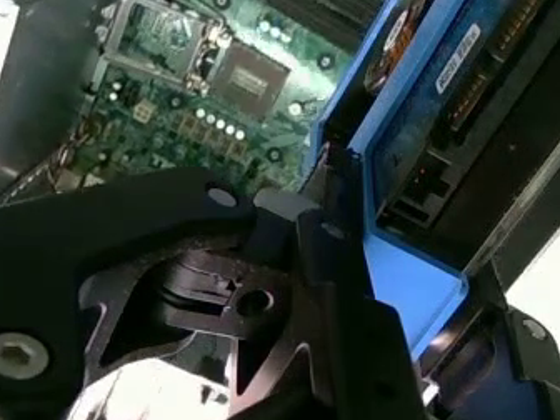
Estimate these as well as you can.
(1) Quick one: depth of the point at 232,194 in cm? Format: JSON
Solution: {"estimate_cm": 11.6}
(2) Please compute the straight-line distance between the point at 145,130 and the point at 372,7. Measure in cm. Format: JSON
Solution: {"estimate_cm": 17.5}
(3) For this photo, is the point at 419,249 or the point at 372,7 closer to the camera? Format: JSON
Solution: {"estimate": "point at 419,249"}
(4) distance camera the point at 145,130
Measure in cm. Format: JSON
Solution: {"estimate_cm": 47.5}
